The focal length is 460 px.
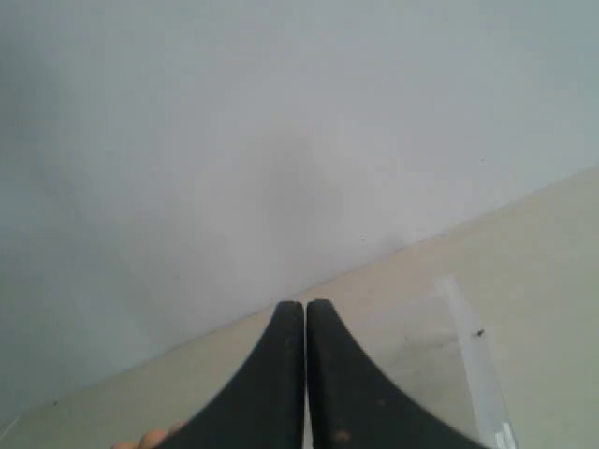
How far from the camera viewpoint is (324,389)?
0.08 m

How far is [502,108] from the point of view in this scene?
0.62m

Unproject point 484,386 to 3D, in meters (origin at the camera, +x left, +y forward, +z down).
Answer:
(-0.171, 0.429, 0.166)

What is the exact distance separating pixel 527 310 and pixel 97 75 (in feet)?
2.04

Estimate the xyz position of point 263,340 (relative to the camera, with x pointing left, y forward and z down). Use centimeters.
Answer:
(0.7, 9.5, 2.7)

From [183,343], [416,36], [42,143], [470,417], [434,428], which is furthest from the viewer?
[183,343]

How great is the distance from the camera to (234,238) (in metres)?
0.76

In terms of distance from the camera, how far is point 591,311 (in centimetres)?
44.0

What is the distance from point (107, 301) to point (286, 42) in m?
0.56

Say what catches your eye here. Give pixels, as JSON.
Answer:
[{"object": "brown egg", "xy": [151, 440]}, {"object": "clear box", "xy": [468, 347]}]

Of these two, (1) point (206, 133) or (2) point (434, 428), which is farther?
(1) point (206, 133)

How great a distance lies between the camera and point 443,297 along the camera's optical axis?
48.0cm

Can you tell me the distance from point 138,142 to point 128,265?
23.1 centimetres

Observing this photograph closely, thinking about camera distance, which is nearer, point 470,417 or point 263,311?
point 470,417

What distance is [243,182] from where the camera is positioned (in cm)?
70.9

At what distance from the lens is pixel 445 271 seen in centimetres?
62.4

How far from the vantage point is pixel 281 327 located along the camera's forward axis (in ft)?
0.33

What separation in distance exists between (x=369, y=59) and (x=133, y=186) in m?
0.41
